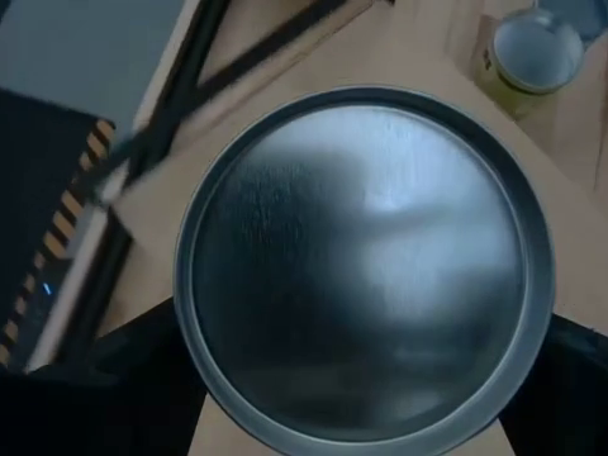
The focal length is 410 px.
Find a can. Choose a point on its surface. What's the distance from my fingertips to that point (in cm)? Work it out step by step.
Where the fingertips would meet: at (352, 303), depth: about 11.0 cm
Can: at (530, 65), depth: about 29.4 cm
Forward = object depth - fingertip depth = 29.4 - 11.0 = 18.4 cm
Right of the fingertips: about 14.6 cm
Down from the fingertips: about -13.9 cm
Straight-line distance = sqrt(forward^2 + right^2 + down^2) = sqrt(18.4^2 + 14.6^2 + (-13.9)^2) = 27.3 cm
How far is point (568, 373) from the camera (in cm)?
7.0
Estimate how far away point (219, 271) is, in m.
0.075
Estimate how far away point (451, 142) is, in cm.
7.6
